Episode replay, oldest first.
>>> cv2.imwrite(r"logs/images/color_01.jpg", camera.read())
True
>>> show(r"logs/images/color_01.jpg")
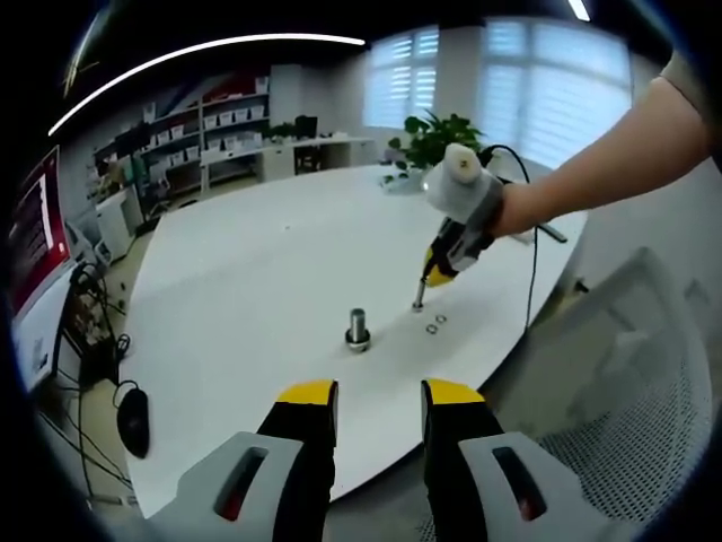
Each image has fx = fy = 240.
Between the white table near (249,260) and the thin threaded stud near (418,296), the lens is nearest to the thin threaded stud.
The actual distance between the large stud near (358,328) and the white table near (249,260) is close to 34.9 centimetres.
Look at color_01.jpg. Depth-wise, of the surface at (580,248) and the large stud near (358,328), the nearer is the large stud near (358,328).
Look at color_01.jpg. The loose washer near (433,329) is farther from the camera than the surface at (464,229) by 8.9 centimetres.
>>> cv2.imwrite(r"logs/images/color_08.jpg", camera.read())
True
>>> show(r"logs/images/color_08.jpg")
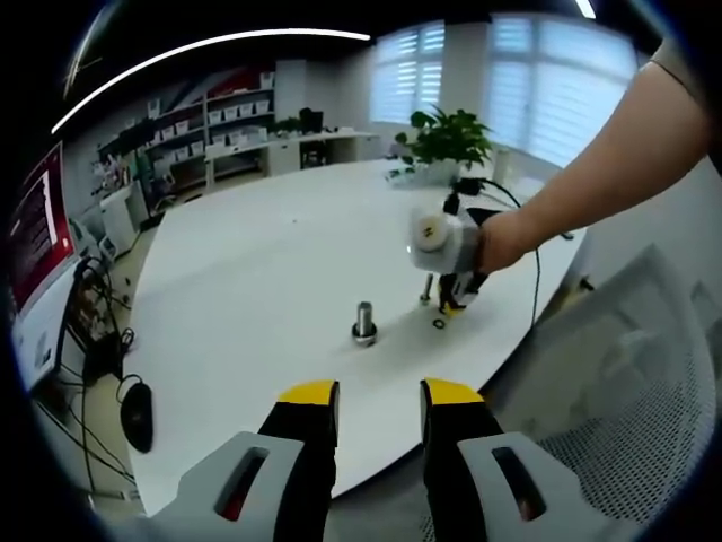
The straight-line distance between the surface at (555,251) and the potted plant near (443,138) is 61.0 centimetres.
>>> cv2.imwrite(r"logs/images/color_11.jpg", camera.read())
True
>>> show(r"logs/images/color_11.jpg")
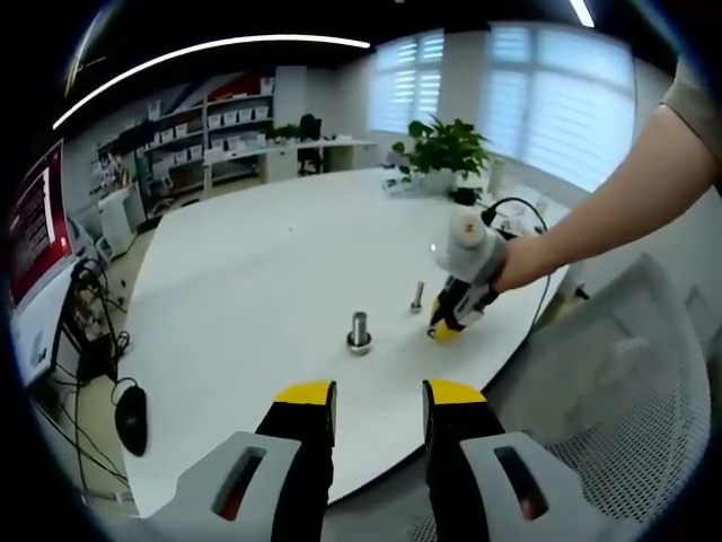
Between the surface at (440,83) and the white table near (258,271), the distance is 334.8 centimetres.
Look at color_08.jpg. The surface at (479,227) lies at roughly 24.8 centimetres from the camera.
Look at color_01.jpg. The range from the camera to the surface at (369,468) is 20.0 centimetres.
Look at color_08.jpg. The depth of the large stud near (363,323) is 31.2 centimetres.
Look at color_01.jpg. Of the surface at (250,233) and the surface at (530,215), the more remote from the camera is the surface at (250,233).
